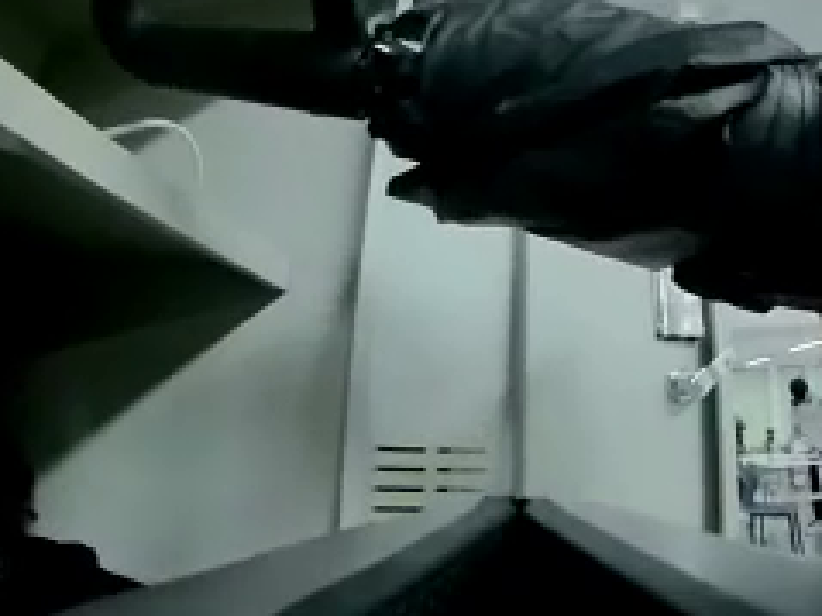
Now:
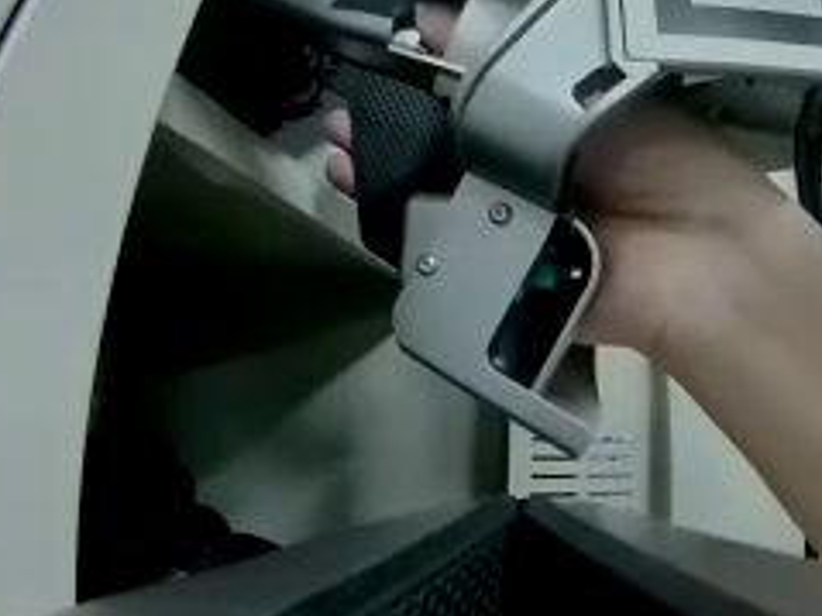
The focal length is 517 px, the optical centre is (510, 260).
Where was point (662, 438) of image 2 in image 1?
[518, 437]
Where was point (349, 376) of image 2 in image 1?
[188, 371]
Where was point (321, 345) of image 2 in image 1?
[164, 335]
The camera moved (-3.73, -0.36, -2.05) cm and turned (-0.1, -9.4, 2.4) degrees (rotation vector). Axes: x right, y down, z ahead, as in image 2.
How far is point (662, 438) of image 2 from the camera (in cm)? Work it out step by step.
In image 1: (518, 437)
Lens distortion: too large to triangulate
Depth ≈ 30.8 cm
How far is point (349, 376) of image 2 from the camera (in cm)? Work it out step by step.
In image 1: (188, 371)
Lens distortion: too large to triangulate
Depth ≈ 34.0 cm
